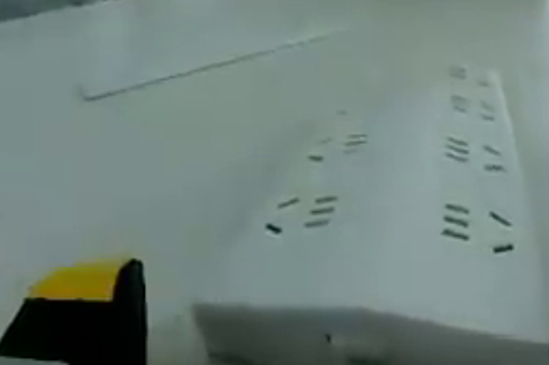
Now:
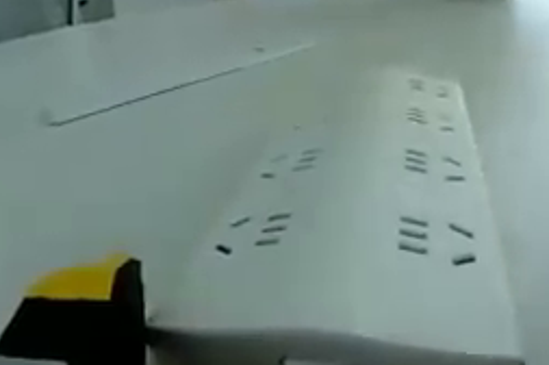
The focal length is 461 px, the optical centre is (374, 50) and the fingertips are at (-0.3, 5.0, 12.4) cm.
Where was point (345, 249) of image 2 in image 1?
[392, 233]
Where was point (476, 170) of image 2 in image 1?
[514, 160]
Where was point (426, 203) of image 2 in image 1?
[467, 190]
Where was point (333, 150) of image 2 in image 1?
[377, 136]
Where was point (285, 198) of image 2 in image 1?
[331, 181]
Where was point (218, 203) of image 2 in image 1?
[265, 183]
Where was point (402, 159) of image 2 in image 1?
[444, 147]
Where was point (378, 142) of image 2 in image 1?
[421, 129]
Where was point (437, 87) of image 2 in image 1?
[478, 76]
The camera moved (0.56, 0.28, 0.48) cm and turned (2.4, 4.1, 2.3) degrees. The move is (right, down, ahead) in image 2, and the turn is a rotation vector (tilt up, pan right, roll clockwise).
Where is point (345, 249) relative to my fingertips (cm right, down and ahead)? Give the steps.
Match in image 1: (392, 233)
Lens distortion: too large to triangulate
Depth ≈ 10.5 cm
Right of the camera ≈ -0.7 cm
Down from the camera ≈ 4.8 cm
Offset = (right, down, depth) - fingertips = (-0.7, 4.8, 10.5) - (-0.3, 5.0, 12.4) = (-0.4, -0.2, -1.9) cm
Between the fingers? yes
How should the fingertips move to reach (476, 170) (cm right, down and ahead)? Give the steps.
Match in image 1: (514, 160)
Lens distortion: small
With the camera's turn undone = (514, 160) rotated by (-2.4, -4.1, -2.3) degrees = (485, 173)
Disparity in x = 485 - 476 = 9 px, too small to triangulate
Depth ≈ 16.1 cm
Right of the camera ≈ 3.7 cm
Down from the camera ≈ 4.4 cm
Offset = (right, down, depth) - fingertips = (3.7, 4.4, 16.1) - (-0.3, 5.0, 12.4) = (4.0, -0.6, 3.7) cm
Between the fingers? no
